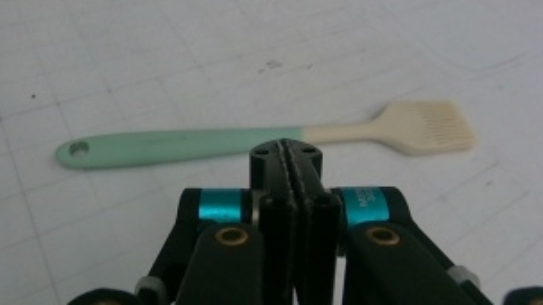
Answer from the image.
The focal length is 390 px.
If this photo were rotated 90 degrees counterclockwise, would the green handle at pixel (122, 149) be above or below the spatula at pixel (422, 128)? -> below
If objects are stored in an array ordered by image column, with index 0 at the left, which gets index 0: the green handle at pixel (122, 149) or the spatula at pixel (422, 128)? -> the green handle
